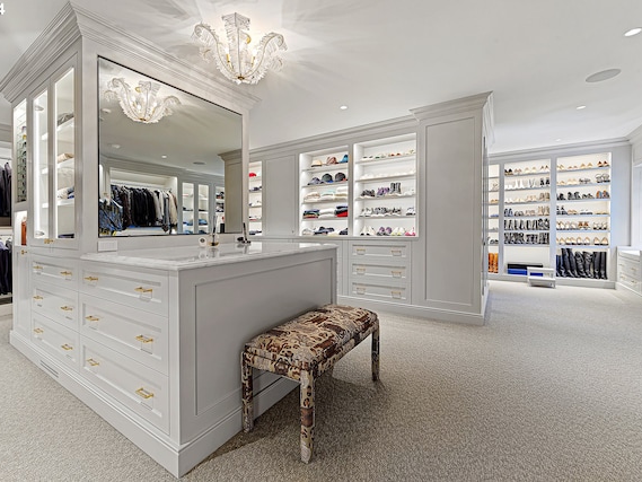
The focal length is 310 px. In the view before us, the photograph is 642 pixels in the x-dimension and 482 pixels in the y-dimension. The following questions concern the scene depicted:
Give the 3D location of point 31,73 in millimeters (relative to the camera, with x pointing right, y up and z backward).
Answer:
(-2405, 1383, -2478)

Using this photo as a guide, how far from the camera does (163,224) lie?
2.43 metres

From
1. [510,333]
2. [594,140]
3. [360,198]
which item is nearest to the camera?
[510,333]

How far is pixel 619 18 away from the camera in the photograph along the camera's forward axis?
7.33 feet

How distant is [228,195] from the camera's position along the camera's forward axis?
3000mm

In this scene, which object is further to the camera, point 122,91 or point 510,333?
point 510,333

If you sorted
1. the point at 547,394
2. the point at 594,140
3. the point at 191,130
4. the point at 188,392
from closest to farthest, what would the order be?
the point at 188,392
the point at 547,394
the point at 191,130
the point at 594,140

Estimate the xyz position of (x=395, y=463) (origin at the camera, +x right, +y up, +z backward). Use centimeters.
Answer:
(36, -108, -149)

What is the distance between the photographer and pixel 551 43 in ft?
8.27

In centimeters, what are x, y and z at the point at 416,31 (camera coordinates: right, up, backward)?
(73, 160, -234)

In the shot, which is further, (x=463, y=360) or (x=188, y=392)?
(x=463, y=360)

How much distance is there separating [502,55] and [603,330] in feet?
10.3

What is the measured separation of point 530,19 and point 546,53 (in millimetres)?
620

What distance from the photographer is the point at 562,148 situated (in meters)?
5.96

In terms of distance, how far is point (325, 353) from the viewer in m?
1.58

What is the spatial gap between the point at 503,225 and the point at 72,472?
7260 mm

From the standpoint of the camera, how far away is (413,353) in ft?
9.24

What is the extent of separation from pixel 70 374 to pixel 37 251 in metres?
1.11

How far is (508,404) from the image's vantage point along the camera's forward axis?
6.60 feet

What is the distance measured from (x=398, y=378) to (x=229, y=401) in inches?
51.2

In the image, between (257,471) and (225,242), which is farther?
(225,242)

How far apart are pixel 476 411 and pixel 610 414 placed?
0.81 m

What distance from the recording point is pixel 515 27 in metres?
2.32
